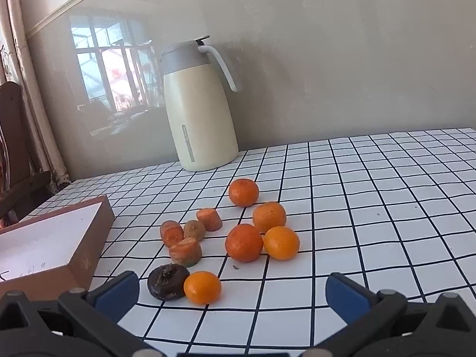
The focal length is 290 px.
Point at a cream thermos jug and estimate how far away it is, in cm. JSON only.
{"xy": [202, 118], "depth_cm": 55.3}
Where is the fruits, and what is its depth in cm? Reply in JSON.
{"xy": [229, 238], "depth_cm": 29.3}
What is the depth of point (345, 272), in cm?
24.7
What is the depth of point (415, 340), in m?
0.055
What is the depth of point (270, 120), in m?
0.652
